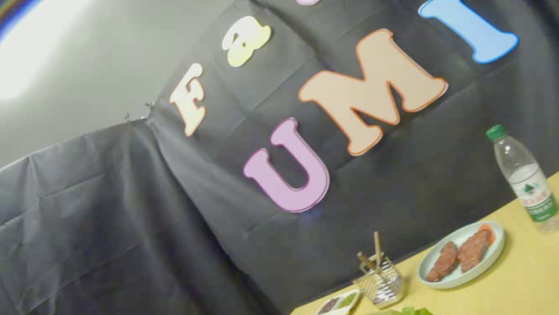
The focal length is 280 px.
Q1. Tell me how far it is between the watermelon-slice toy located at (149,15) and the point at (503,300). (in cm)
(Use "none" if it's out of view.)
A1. none

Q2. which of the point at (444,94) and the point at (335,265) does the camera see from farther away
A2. The point at (335,265).

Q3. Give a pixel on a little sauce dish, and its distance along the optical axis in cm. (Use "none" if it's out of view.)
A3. (332,310), 63.7 cm

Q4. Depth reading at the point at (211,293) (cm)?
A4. 97.3 cm.

